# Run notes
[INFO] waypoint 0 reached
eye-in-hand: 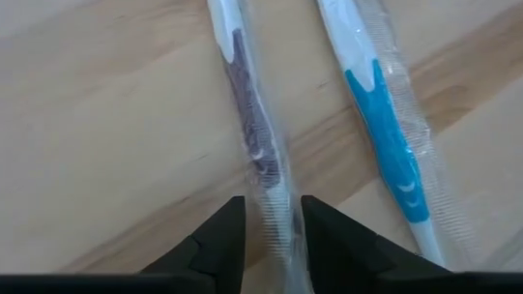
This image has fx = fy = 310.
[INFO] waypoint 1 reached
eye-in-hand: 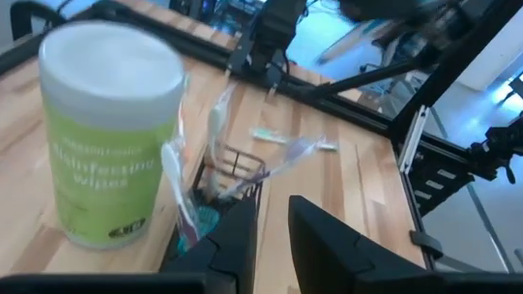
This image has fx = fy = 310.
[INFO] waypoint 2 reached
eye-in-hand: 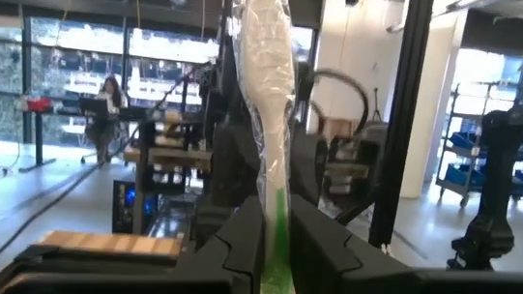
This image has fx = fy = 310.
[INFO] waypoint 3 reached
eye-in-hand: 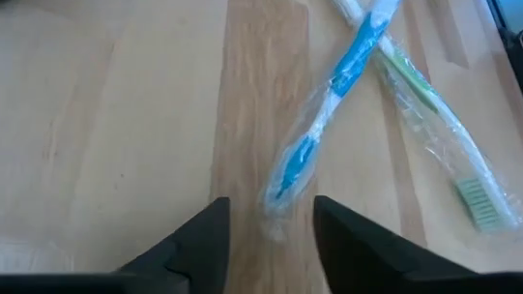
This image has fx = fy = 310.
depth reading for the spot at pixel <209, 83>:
0.131 metres
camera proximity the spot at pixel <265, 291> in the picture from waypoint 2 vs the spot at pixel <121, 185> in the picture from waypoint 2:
The spot at pixel <265, 291> in the picture from waypoint 2
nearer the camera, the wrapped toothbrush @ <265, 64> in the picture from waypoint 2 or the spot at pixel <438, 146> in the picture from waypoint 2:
The wrapped toothbrush @ <265, 64> in the picture from waypoint 2
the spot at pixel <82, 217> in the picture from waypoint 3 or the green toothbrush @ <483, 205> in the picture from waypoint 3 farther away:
The green toothbrush @ <483, 205> in the picture from waypoint 3
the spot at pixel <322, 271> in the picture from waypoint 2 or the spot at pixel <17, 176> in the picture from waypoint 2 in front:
The spot at pixel <322, 271> in the picture from waypoint 2
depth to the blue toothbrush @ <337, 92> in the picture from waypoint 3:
0.149 metres
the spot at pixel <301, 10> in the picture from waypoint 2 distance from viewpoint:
4.296 metres
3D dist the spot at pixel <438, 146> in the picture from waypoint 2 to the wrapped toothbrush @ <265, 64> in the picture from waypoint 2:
4.549 metres
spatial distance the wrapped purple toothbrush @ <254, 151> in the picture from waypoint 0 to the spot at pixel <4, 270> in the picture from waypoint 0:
0.093 metres
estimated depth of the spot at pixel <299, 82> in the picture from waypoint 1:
0.741 metres
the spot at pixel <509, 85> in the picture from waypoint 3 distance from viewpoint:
0.240 metres
